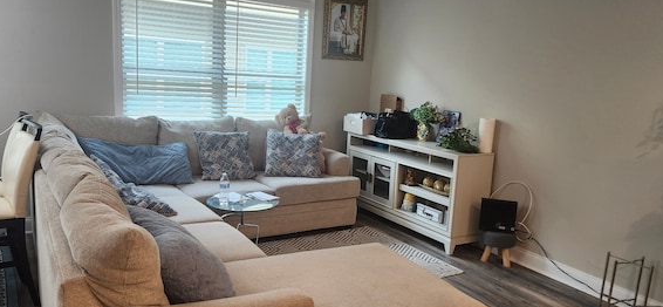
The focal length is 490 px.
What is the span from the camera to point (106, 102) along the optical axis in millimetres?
3956

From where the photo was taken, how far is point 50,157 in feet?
7.54

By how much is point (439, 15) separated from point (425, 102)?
765 mm

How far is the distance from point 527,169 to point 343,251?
5.96ft

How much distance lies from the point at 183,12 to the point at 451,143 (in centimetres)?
247

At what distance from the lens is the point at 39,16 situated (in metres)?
3.62

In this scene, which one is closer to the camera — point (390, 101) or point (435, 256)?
point (435, 256)

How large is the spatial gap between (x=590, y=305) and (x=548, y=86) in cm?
146

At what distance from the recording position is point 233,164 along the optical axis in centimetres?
402

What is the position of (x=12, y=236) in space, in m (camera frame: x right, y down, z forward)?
(-1.68, 0.44, 2.60)

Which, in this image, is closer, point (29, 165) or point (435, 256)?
point (29, 165)

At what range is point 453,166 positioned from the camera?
3.69 m

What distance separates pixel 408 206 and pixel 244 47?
2060mm

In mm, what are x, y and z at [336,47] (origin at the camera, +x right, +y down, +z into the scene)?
(53, -1058, 4949)

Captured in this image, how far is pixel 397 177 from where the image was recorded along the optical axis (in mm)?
4230

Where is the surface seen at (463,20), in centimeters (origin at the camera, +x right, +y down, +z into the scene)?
(109, -110, 412)

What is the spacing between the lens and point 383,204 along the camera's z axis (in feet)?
14.6

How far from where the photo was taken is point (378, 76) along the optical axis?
5.13 meters

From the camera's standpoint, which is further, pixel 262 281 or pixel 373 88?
pixel 373 88

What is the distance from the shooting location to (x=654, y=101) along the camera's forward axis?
286 cm

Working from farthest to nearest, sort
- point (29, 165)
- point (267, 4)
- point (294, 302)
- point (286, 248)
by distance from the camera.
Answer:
point (267, 4), point (286, 248), point (29, 165), point (294, 302)

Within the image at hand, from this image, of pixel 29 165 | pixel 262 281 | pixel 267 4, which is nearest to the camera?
pixel 262 281

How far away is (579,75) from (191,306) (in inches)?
114
